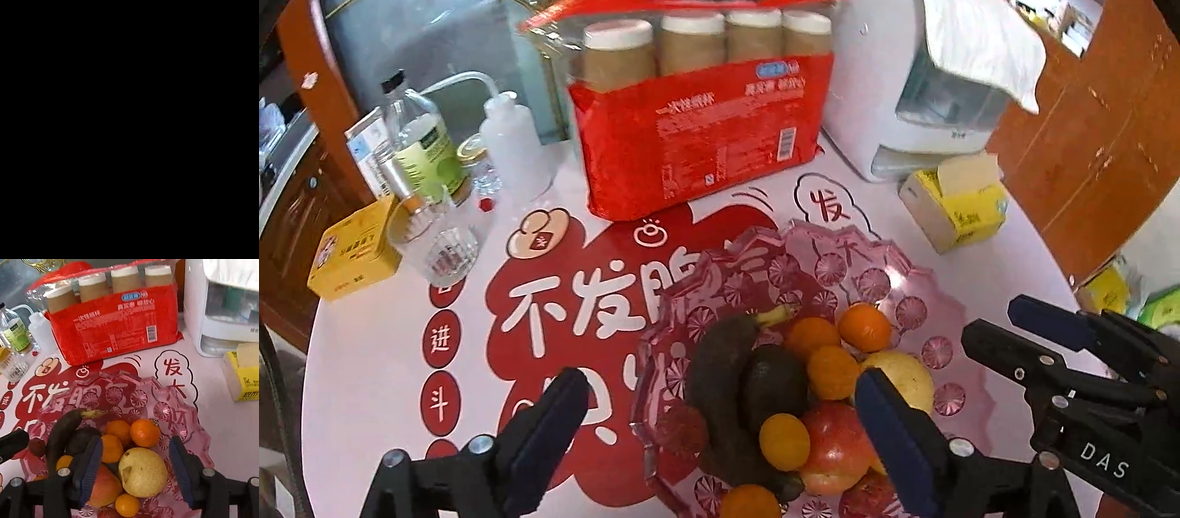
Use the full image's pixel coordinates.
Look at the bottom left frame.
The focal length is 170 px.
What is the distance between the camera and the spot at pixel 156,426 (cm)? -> 23.6 cm.
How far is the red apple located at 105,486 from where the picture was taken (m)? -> 0.182 m.
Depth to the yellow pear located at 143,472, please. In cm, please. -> 17.8 cm.
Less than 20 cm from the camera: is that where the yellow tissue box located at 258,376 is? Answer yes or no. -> No.
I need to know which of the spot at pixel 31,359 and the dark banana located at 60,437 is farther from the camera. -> The spot at pixel 31,359.
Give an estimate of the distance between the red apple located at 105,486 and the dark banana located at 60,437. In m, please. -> 0.098 m.
